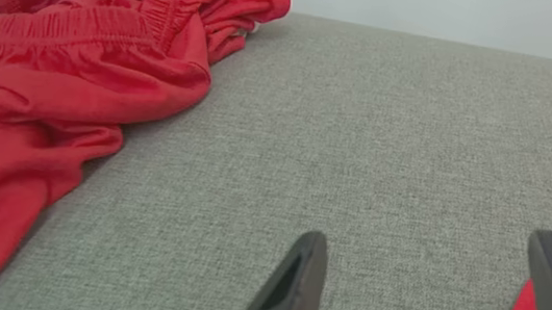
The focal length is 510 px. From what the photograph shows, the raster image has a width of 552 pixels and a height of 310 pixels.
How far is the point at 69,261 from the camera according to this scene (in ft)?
0.672

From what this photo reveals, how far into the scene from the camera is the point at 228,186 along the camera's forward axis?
0.232 m

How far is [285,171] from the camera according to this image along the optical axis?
0.786ft

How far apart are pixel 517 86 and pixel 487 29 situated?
0.271 meters

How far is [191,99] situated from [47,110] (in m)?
0.068

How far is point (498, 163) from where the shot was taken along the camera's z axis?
240mm

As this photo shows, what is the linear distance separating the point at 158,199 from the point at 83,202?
0.028 m

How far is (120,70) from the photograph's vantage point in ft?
0.841

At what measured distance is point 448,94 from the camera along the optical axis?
0.996 feet

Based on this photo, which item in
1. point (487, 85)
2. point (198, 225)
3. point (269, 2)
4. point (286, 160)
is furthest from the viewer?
point (269, 2)

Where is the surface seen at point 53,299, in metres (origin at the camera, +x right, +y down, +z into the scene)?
(-0.073, 0.049, 0.192)

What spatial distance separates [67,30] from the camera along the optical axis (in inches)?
10.22

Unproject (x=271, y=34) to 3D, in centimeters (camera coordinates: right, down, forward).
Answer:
(-0.2, -8.4, 38.2)

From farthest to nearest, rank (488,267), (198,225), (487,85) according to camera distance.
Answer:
1. (487,85)
2. (198,225)
3. (488,267)

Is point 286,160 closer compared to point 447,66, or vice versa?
point 286,160

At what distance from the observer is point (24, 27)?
0.269 m

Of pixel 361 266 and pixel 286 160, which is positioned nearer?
pixel 361 266

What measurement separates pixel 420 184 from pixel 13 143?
162mm

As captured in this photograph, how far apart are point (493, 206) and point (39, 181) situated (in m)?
0.184

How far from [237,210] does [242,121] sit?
0.221 feet

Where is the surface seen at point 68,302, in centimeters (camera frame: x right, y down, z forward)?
(-6.8, 5.0, 19.1)

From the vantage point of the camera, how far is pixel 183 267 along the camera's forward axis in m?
0.198
